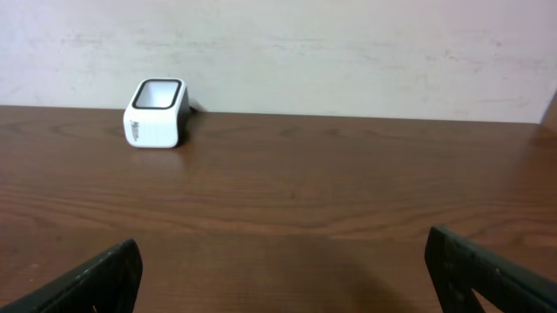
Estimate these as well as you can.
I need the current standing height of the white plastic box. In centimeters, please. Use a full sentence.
In this pose, the height of the white plastic box is 9.0 cm.
